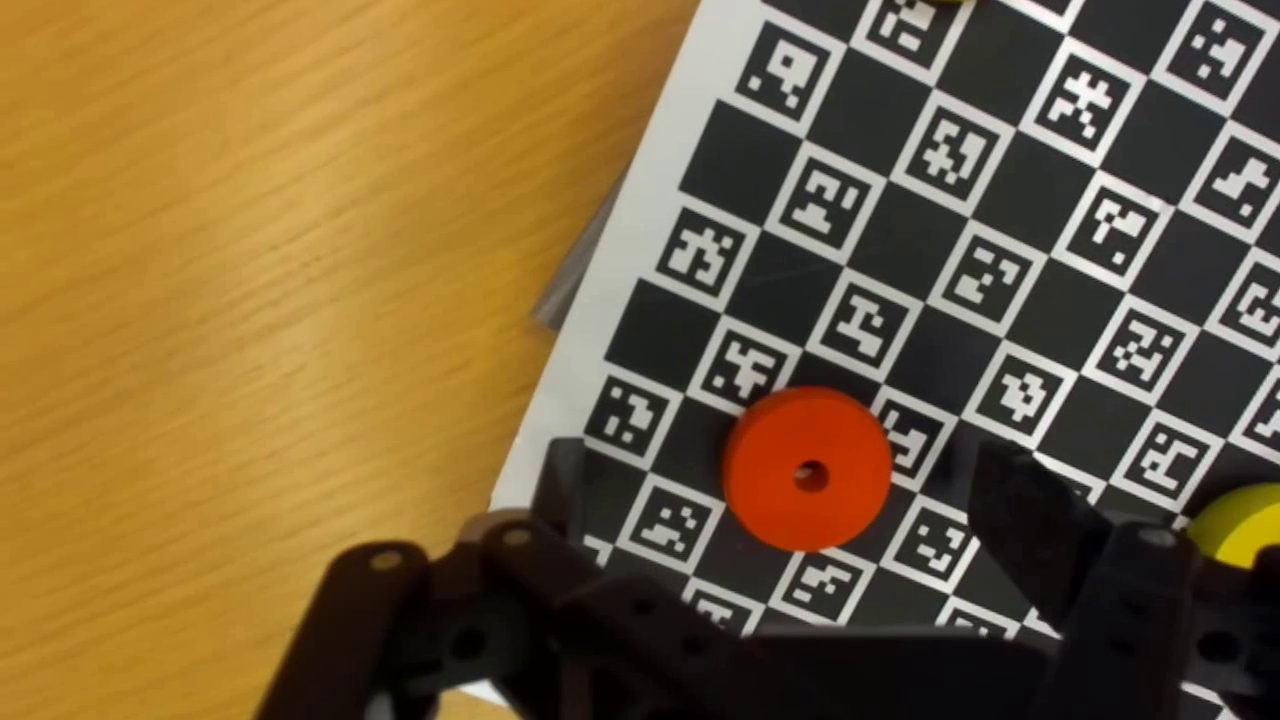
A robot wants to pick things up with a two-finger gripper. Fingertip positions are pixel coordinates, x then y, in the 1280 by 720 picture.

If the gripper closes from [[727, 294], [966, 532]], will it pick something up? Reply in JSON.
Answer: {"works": false, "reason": "slips"}

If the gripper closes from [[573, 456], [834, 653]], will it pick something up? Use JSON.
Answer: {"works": false, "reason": "misses"}

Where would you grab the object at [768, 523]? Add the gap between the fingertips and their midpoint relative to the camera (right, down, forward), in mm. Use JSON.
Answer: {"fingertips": [[692, 533], [919, 394]], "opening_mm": 60, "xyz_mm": [37, 23, 167]}

